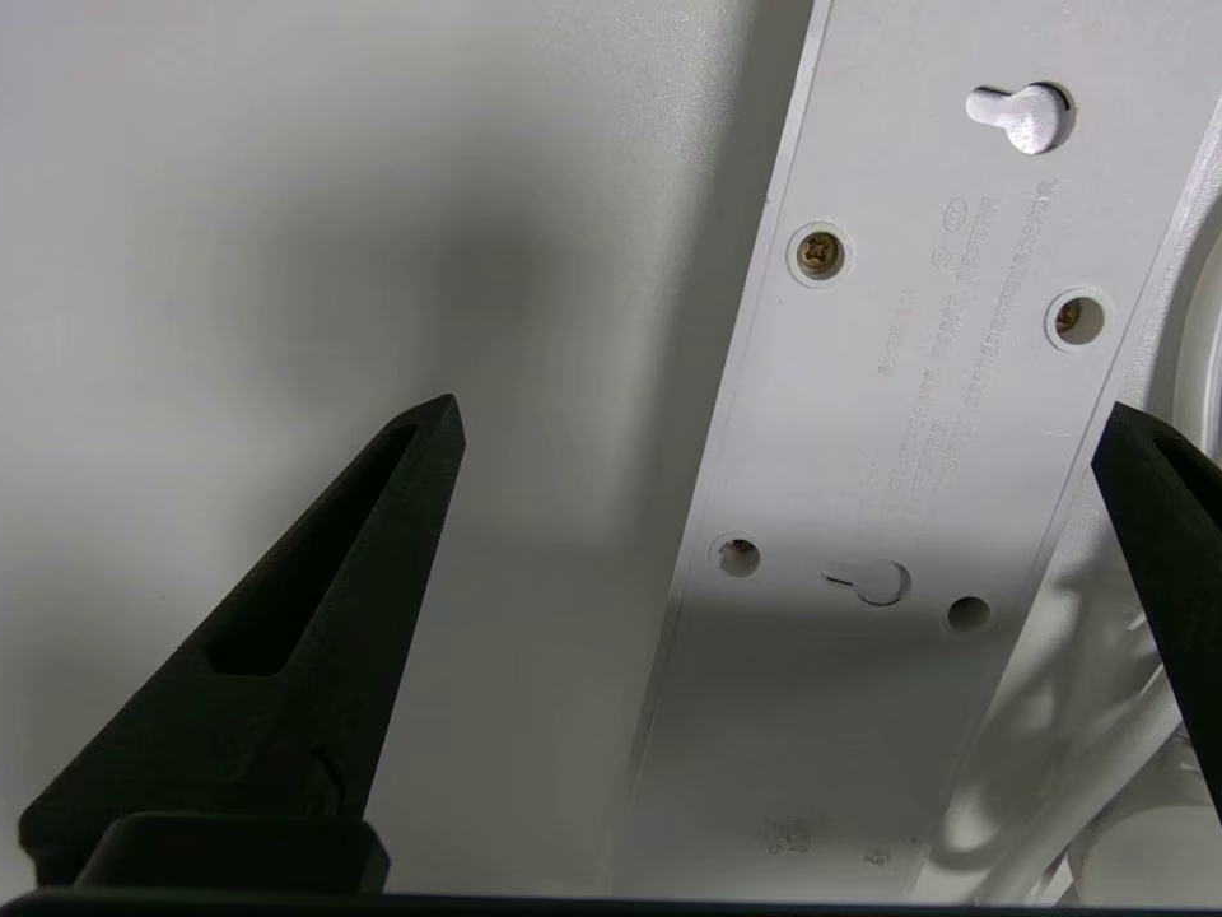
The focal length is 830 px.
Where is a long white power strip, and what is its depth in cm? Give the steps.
Position in the image: (1003, 125)
Opposite edges: (719, 395), (1074, 483)
Apparent size = √((1074 - 719)² + (483 - 395)²) = 366 px
Real size ≈ 4.4 cm
Distance = focal length × real size / apparent size = 830 × 4.4 / 366 = 10.0 cm
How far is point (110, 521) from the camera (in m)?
0.170
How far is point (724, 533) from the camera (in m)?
0.103
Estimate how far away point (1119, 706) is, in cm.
15.3
